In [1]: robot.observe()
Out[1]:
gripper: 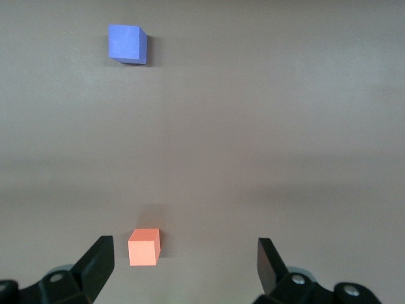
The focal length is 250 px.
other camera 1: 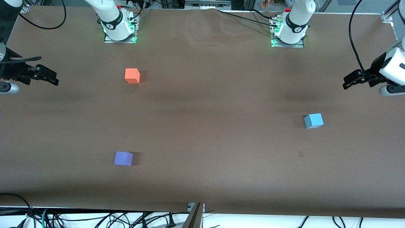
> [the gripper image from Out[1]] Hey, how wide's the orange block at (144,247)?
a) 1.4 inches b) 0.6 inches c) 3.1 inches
c) 3.1 inches
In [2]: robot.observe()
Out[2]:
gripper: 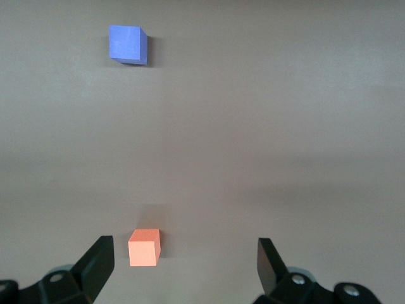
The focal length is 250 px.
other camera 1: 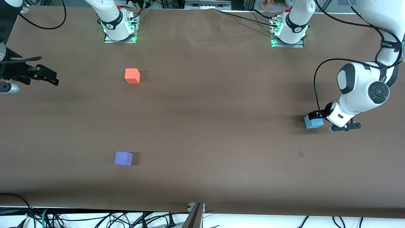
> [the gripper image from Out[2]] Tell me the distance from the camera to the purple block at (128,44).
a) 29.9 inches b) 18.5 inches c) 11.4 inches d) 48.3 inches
b) 18.5 inches
